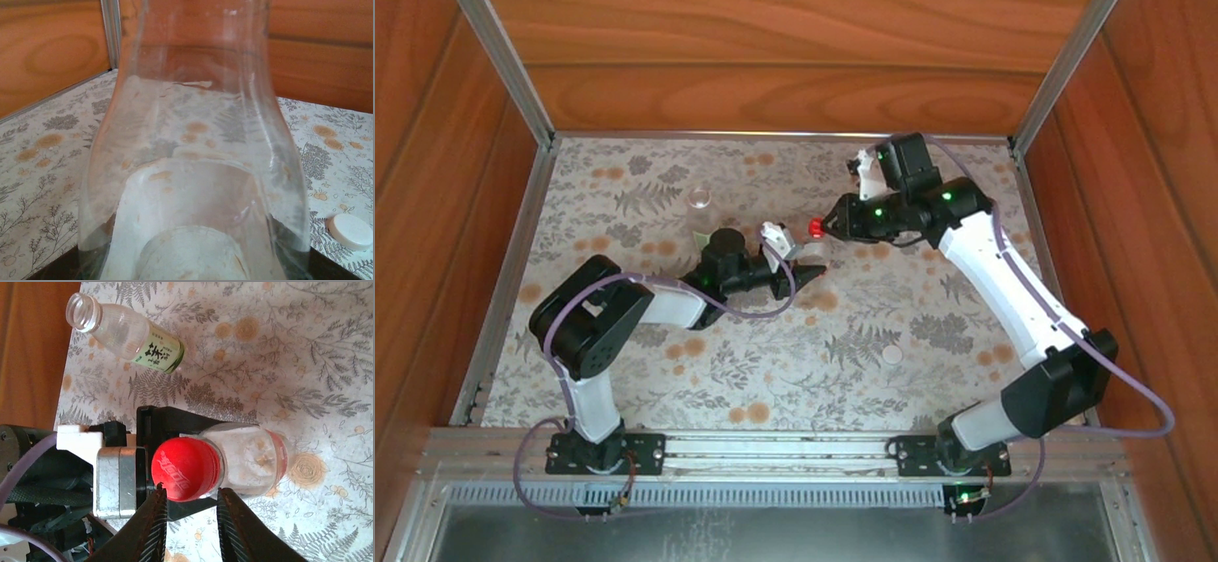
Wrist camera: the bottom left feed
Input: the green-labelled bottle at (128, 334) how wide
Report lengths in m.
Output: 0.060 m
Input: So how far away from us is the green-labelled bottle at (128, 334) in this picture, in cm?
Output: 28.5 cm
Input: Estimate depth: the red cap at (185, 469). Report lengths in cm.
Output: 10.6 cm
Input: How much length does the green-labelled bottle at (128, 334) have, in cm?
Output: 17.1 cm
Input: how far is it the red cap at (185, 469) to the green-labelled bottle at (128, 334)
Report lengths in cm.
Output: 23.5 cm
